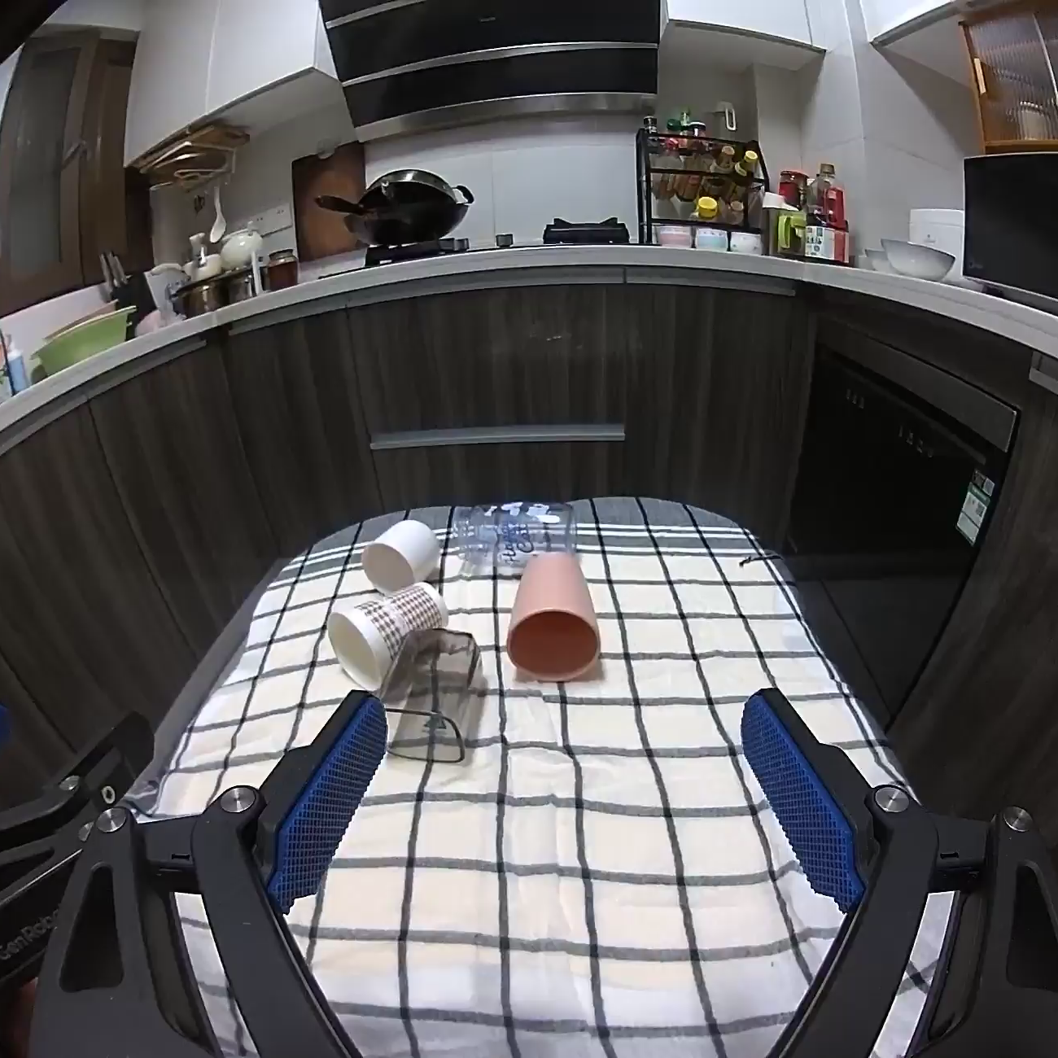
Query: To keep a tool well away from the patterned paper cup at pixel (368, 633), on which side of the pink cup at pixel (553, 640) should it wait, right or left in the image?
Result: Right.
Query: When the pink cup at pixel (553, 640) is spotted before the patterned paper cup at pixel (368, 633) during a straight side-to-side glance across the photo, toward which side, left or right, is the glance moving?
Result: Left.
